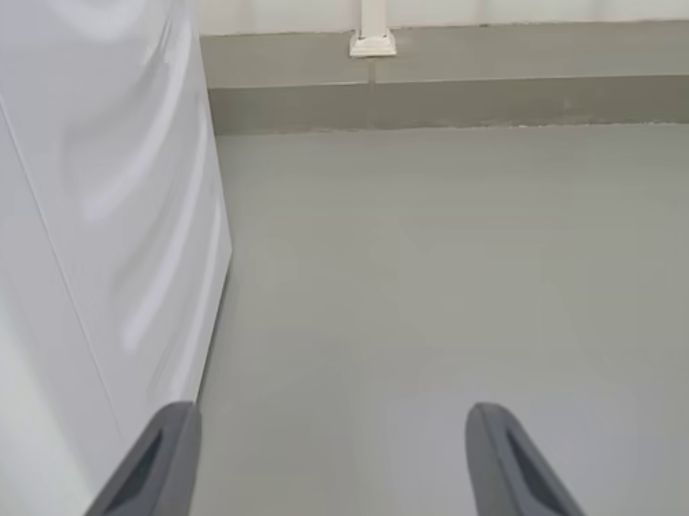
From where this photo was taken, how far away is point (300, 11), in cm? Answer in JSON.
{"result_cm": 101.7}
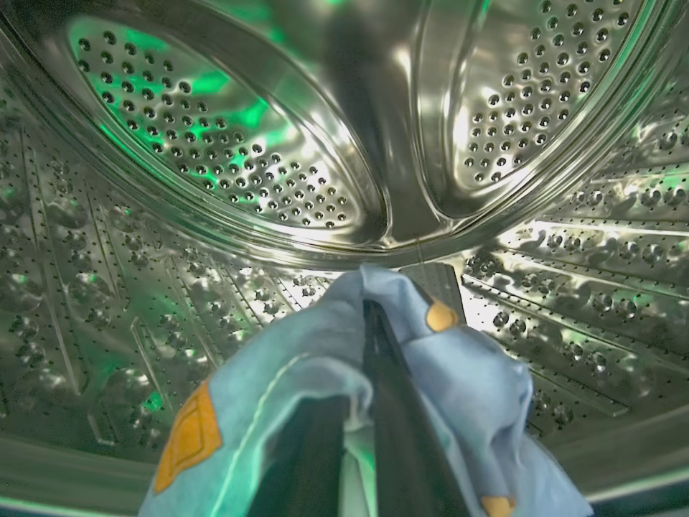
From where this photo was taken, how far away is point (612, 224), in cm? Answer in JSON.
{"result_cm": 24.6}
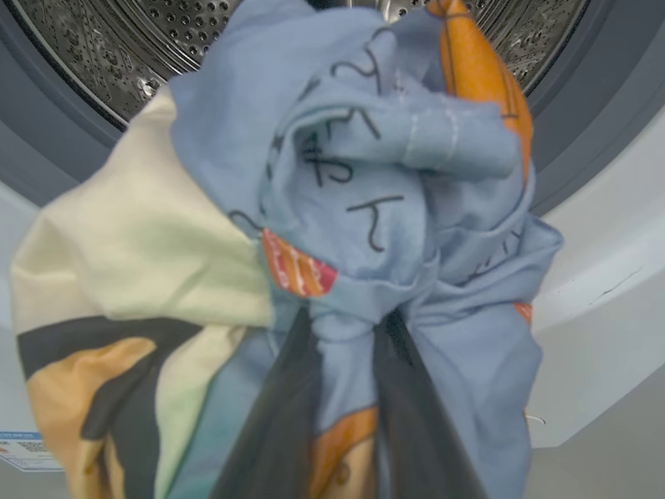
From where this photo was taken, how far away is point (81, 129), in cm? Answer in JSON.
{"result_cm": 22.1}
